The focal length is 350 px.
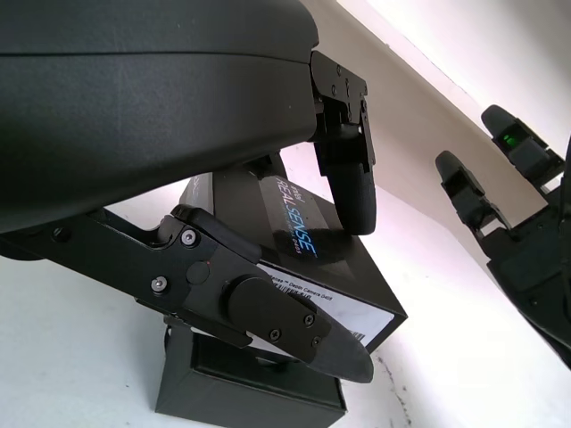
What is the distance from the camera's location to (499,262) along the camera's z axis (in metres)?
0.319

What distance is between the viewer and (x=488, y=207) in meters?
0.378

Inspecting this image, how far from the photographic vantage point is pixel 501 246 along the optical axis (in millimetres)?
324
